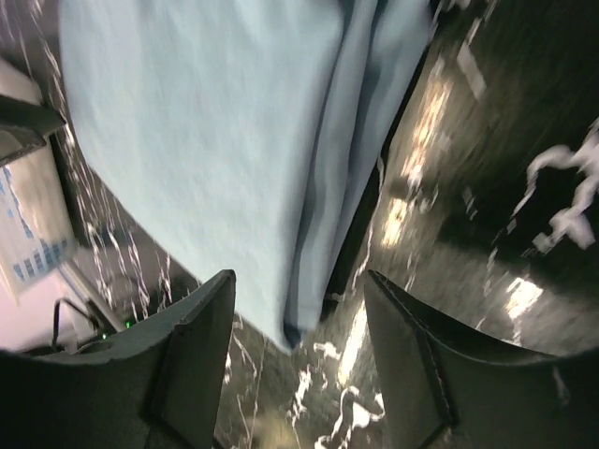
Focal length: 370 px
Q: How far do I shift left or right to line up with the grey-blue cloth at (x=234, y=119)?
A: 3.0 centimeters to the left.
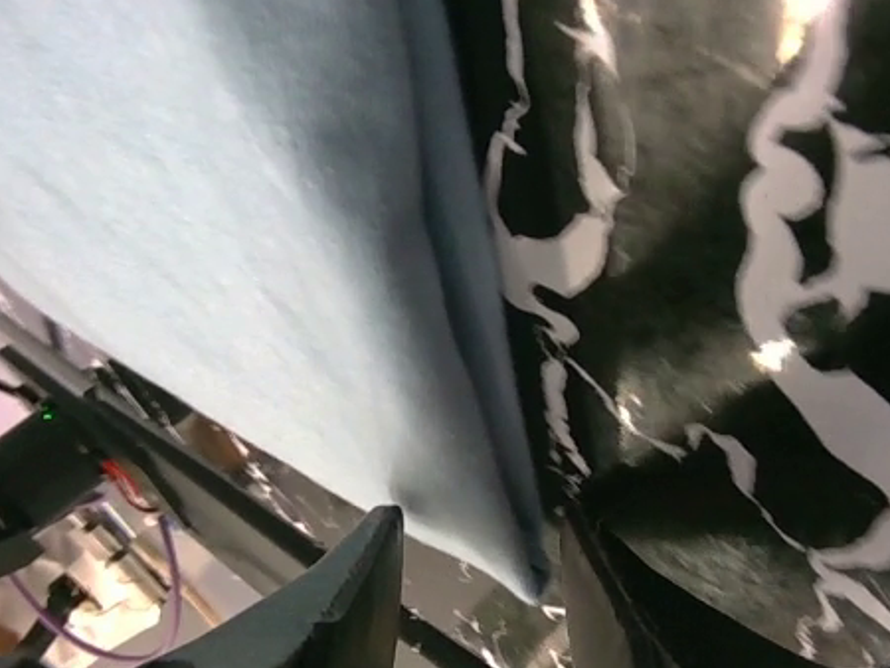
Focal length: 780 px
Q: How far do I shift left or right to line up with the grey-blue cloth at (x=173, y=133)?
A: 4.4 centimeters to the left.
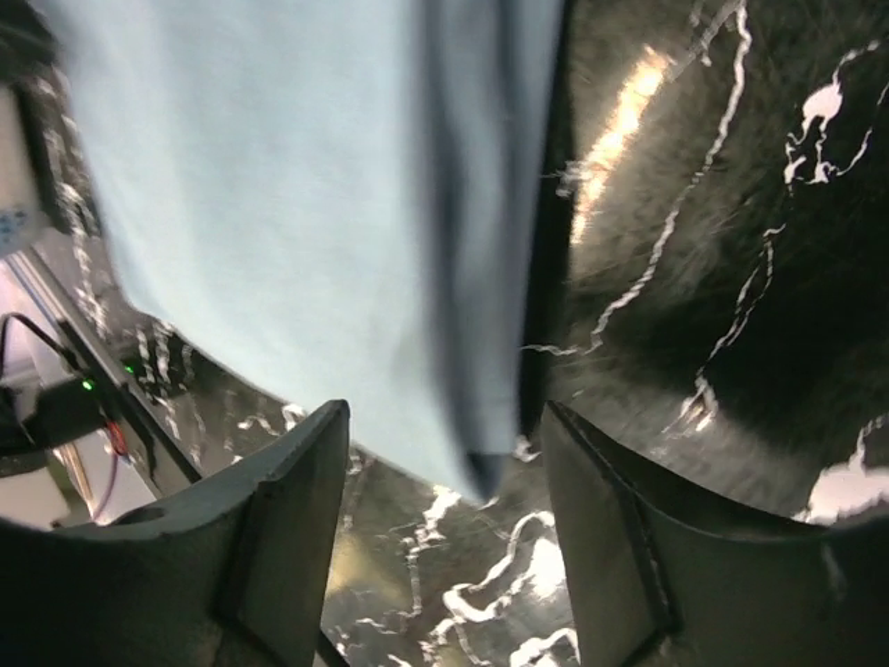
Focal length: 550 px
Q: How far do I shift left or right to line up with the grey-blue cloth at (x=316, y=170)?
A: 3.8 centimeters to the left.
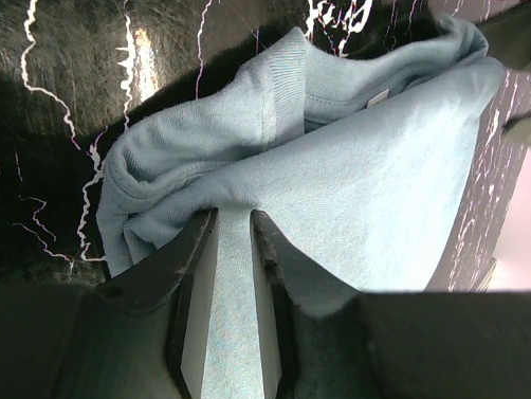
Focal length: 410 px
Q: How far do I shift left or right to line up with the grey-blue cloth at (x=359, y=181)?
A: 5.5 centimeters to the right.
